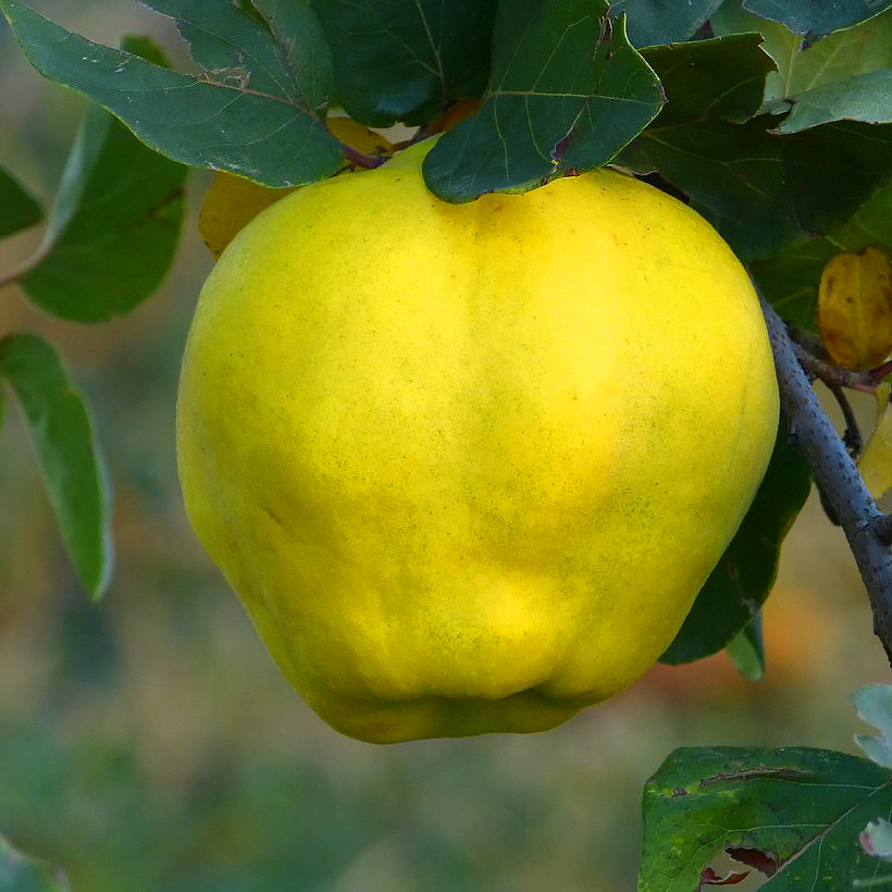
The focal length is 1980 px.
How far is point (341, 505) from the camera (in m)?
0.27
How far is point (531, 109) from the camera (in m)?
0.28
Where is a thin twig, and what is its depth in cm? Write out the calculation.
Pixel: (850, 422)
Edge pixels: (837, 384), (857, 459)
Apparent size = √((857 - 837)² + (459 - 384)²) = 78 px
Actual size ≈ 1.2 cm
Distance from the camera = focal length · actual size / apparent size = 1980 · 1.2 / 78 = 30.5 cm
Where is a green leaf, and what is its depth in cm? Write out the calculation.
Pixel: (745, 559)
Edge pixels: (689, 661), (802, 455)
Apparent size = √((802 - 689)² + (661 - 455)²) = 235 px
Actual size ≈ 4.0 cm
Distance from the camera = focal length · actual size / apparent size = 1980 · 4.0 / 235 = 33.7 cm
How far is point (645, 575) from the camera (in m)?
0.28
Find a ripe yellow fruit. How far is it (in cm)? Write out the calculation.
Pixel: (470, 440)
Edge pixels: (218, 561), (757, 305)
Apparent size = √((757 - 218)² + (561 - 305)²) = 597 px
Actual size ≈ 8.2 cm
Distance from the camera = focal length · actual size / apparent size = 1980 · 8.2 / 597 = 27.2 cm
